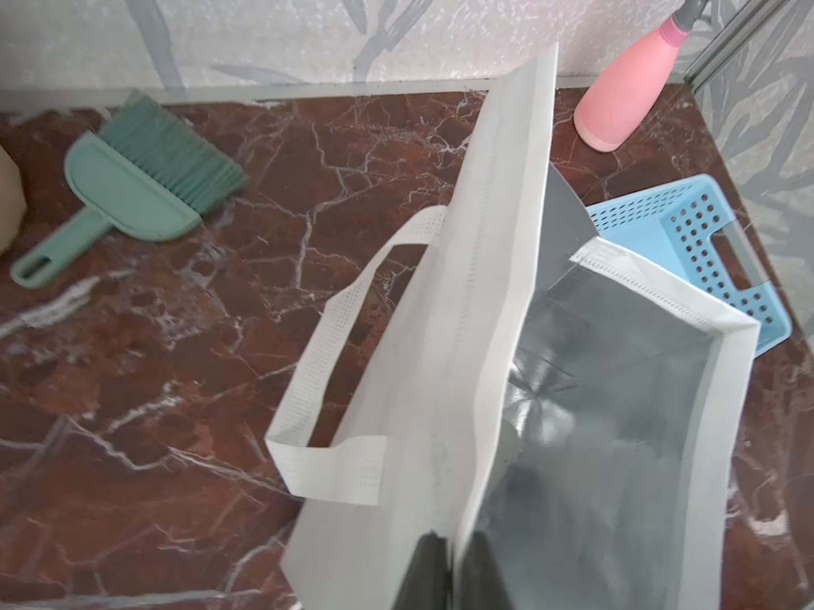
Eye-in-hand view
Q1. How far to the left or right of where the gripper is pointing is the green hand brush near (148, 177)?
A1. 28.6 centimetres left, roughly.

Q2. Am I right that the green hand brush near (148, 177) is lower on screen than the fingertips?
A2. No.

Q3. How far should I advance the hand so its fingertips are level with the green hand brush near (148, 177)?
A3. Around 32.3 centimetres to go.

